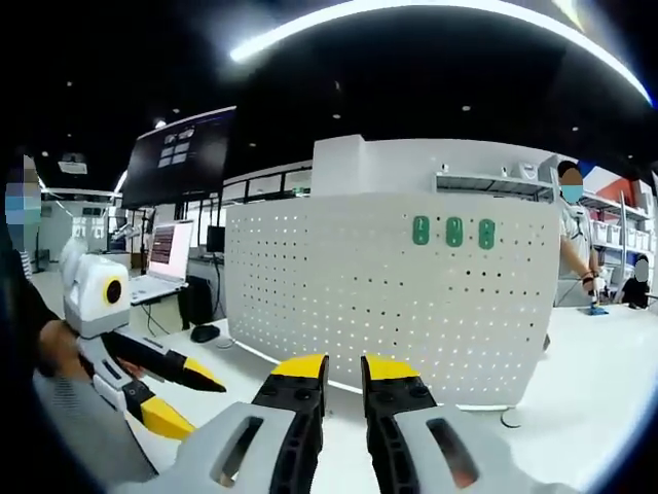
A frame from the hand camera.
### Give the 3D distance separating the white pegboard mounting plate at x=391, y=298 and the laptop at x=154, y=262. Round it.
96 cm

### How much distance separates the camera from the surface at x=357, y=145? Round it.
277 cm

### Does the gap between the lens and the laptop at x=154, y=262 exceed 160 cm?
no

### Could you estimate how far the white pegboard mounting plate at x=391, y=298 is from the camera? Round it.
34 cm

